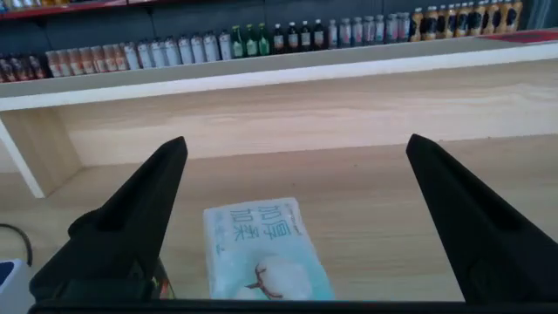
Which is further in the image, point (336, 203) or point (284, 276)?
point (336, 203)

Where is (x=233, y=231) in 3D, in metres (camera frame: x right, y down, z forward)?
(-0.039, 0.065, 0.250)

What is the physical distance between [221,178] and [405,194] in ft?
0.897

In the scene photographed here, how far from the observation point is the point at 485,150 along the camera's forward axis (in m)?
0.449

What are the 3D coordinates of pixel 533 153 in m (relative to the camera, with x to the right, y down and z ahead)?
(0.389, -0.005, 0.426)

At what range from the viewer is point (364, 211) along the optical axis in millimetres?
361

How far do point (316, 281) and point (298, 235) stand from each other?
0.144ft

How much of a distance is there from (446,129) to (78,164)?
67.7 cm

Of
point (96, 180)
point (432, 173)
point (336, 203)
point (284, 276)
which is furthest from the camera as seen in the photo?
point (96, 180)

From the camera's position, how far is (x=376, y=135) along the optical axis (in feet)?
1.613

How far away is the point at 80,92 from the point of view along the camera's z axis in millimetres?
397

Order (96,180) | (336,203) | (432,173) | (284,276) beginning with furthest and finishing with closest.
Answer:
(96,180), (336,203), (284,276), (432,173)

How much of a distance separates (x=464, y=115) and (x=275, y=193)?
0.342 meters

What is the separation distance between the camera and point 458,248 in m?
0.088

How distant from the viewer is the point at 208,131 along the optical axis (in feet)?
1.676

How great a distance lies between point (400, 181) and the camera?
0.401 meters

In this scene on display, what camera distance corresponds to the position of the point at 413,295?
0.867 ft

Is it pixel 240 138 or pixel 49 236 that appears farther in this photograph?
pixel 240 138

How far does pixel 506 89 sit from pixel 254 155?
0.423m

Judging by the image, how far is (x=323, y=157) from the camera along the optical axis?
48.0 centimetres

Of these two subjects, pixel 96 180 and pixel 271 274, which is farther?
pixel 96 180

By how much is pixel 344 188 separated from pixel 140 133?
38.0cm

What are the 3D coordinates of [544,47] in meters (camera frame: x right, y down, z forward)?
(0.332, -0.137, 0.349)
